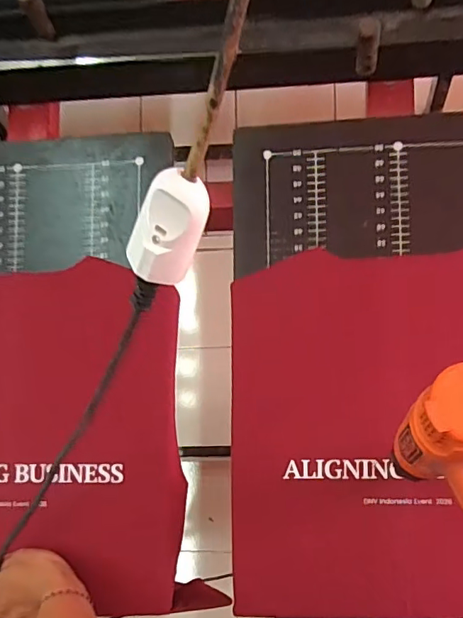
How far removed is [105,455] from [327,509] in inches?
10.71

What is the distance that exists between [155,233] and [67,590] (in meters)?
0.382

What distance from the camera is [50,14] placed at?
2.616 ft

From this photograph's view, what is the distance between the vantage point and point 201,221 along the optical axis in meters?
0.340

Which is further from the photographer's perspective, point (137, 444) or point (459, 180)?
point (459, 180)

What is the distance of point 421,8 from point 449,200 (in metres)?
0.237

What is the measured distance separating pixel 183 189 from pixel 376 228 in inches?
14.32

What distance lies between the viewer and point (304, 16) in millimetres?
774

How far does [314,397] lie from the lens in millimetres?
566

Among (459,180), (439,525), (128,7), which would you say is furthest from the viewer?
(128,7)

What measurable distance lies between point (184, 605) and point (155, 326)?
353mm

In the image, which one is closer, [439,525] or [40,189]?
[439,525]

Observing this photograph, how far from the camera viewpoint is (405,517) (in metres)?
0.485

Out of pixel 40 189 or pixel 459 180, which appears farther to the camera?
pixel 40 189

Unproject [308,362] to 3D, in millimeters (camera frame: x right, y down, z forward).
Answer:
(96, 73, 582)

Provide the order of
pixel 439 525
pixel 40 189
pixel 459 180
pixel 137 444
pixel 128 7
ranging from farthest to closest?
1. pixel 128 7
2. pixel 40 189
3. pixel 459 180
4. pixel 137 444
5. pixel 439 525

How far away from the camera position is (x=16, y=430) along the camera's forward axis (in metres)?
0.603

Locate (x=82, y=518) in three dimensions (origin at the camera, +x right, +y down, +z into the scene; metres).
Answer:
(-0.184, 0.264, 0.569)

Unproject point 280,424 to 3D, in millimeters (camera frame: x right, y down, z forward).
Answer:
(60, 143, 556)

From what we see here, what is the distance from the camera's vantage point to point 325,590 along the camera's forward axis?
0.487 metres

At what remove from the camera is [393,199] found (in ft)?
2.088

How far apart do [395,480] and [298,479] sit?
0.112 meters

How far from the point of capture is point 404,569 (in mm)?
463
